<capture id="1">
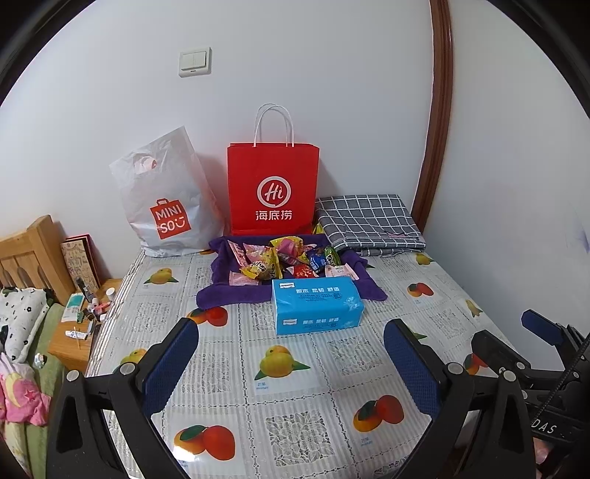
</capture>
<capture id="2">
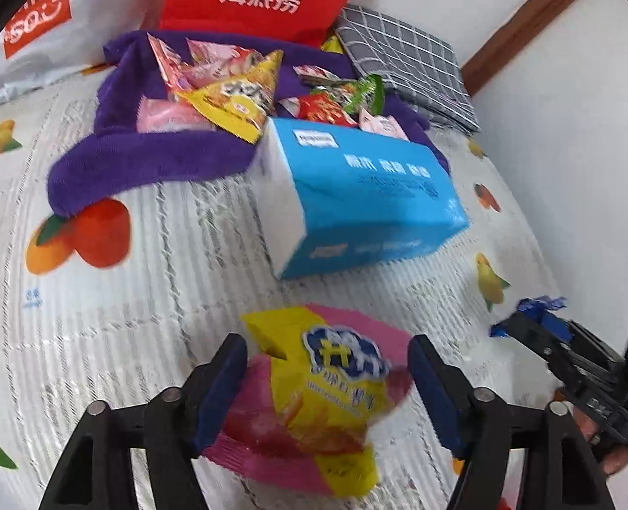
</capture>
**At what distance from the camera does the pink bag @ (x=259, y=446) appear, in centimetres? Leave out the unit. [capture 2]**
9.2

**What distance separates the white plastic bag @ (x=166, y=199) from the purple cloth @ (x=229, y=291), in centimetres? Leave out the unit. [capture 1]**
26.9

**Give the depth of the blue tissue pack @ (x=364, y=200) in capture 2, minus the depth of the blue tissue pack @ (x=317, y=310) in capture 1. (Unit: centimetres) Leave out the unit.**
-21.1

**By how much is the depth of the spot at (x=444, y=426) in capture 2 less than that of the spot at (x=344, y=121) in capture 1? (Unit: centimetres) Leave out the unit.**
51.3

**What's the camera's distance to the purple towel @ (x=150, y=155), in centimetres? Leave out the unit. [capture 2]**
14.9

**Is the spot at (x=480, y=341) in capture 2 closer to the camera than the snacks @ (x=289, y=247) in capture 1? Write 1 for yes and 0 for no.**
1

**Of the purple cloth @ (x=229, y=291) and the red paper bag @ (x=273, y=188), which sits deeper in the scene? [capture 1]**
red paper bag

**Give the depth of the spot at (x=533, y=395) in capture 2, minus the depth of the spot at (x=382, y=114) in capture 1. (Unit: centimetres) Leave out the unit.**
-34.8

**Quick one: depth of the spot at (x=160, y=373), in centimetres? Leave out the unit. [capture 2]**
12.1

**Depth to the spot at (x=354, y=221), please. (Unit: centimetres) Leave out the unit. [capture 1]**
66.1

